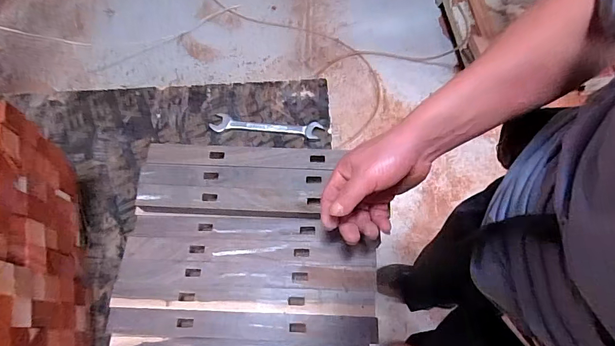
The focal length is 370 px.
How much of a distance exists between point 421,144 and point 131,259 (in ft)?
1.259

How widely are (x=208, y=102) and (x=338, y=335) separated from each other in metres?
0.427

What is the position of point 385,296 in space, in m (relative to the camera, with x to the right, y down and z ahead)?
(0.255, 0.400, 1.213)

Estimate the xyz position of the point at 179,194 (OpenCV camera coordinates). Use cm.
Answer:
(-16.6, 2.7, 48.5)

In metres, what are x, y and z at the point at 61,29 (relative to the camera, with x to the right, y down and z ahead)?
(-1.007, -0.587, 1.528)

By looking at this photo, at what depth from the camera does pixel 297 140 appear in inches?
24.02

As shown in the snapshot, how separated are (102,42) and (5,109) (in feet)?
4.525

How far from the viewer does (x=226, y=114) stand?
631 millimetres

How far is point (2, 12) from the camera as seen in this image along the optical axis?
1649 mm

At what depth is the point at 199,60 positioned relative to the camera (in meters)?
1.539

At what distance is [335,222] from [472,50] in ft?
4.170

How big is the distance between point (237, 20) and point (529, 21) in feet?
4.849

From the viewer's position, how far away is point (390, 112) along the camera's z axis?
1443 mm

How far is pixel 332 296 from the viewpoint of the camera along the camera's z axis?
1.506 feet

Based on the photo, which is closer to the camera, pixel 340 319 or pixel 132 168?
pixel 340 319

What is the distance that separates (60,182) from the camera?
0.504m

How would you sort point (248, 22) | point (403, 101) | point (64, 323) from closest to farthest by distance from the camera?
point (64, 323), point (403, 101), point (248, 22)

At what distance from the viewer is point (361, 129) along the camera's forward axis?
142.3 centimetres

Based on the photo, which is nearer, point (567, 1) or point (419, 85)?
point (567, 1)

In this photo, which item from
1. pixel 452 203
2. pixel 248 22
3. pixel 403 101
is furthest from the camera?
pixel 248 22

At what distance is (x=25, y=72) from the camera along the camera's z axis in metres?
1.465

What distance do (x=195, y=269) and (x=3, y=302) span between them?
7.51 inches

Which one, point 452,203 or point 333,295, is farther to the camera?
point 452,203
